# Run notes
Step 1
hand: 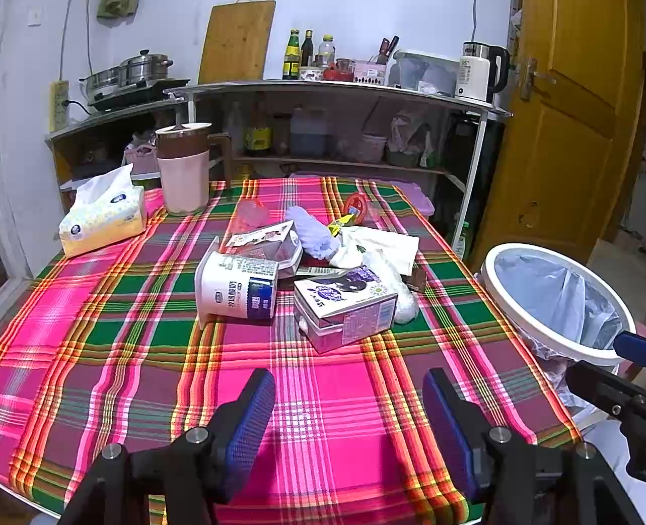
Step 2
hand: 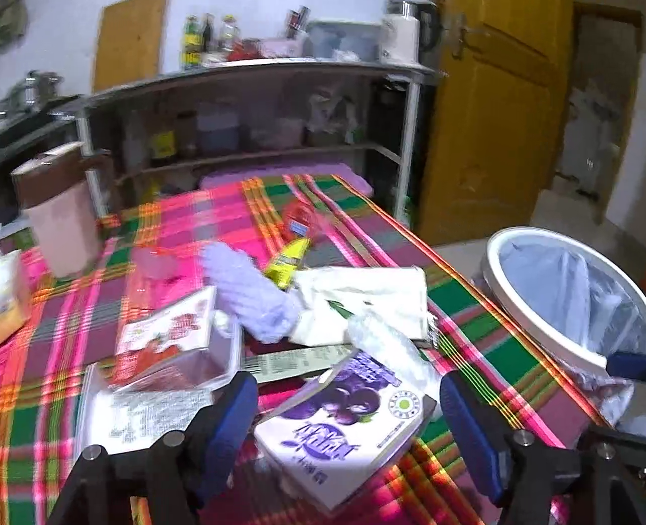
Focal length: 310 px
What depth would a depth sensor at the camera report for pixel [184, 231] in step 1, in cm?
40.0 cm
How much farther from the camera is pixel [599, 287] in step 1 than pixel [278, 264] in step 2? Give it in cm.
10.8 cm
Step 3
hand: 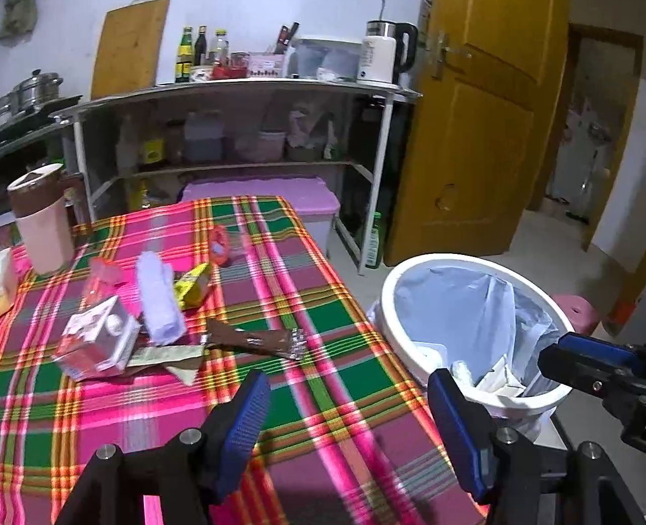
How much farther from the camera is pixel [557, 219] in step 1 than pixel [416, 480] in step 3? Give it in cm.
97.1 cm
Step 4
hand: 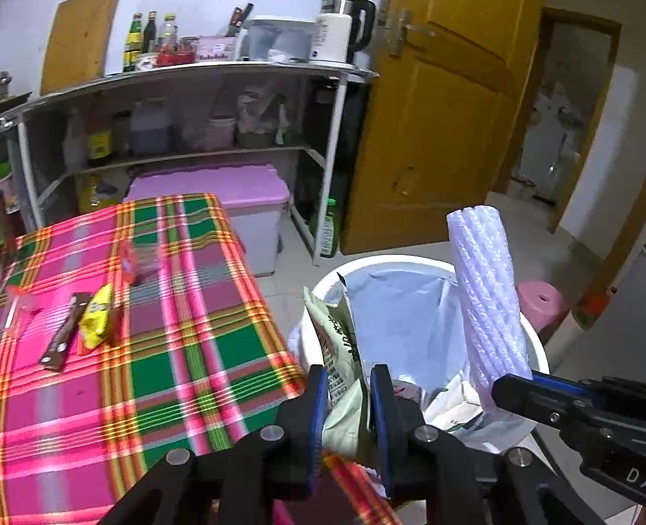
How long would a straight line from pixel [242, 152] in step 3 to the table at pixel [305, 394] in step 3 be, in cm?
111.4 cm
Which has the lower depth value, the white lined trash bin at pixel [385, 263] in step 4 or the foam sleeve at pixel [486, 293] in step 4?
the foam sleeve
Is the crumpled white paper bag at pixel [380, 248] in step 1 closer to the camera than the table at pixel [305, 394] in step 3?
no
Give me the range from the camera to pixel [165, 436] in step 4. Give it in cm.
16.2 cm
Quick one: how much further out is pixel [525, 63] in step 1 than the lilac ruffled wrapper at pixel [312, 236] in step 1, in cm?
46.4 cm
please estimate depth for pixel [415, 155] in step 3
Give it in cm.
104.8 cm
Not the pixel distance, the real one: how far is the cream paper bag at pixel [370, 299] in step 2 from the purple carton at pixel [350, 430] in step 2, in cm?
9.0 cm
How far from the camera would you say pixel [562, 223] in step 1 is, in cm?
114.1 cm
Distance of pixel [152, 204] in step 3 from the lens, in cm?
115.4 cm
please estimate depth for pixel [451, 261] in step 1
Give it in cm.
35.8 cm
